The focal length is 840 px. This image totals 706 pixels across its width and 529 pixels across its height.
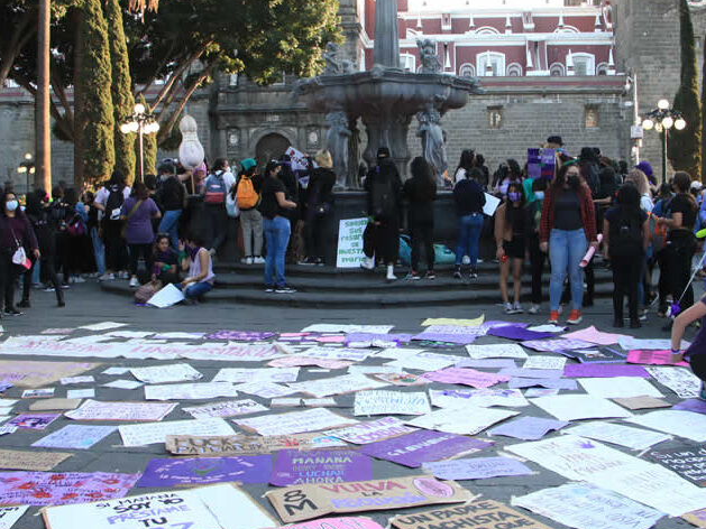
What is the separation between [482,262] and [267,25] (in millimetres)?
17443

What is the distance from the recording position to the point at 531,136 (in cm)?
4399

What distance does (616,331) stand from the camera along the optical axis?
8.88m

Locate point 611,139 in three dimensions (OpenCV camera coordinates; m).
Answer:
(13.42, -6.51, 43.42)

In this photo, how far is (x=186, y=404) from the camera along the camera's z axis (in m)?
6.16

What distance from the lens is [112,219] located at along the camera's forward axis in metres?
13.6

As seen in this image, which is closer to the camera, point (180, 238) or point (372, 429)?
point (372, 429)

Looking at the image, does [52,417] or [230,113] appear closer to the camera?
[52,417]

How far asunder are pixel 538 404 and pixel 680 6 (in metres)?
37.4

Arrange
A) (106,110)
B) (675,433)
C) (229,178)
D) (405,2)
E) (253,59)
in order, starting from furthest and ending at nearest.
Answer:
(405,2) → (253,59) → (106,110) → (229,178) → (675,433)

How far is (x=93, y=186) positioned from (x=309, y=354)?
58.4 ft

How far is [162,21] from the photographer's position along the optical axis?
1055 inches

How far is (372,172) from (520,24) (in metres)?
47.4

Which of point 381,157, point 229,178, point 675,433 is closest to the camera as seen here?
point 675,433

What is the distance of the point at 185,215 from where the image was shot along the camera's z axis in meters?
13.4

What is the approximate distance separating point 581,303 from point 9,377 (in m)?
6.09

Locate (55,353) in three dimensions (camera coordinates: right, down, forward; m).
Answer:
(-2.86, 0.86, 8.20)

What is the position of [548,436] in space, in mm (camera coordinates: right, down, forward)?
(1198, 1057, 5154)

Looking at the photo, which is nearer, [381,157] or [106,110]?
[381,157]

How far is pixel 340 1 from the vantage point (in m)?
46.3

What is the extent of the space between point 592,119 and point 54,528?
142 ft

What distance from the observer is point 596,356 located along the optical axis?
754 centimetres

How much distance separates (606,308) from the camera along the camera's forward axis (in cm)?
1042
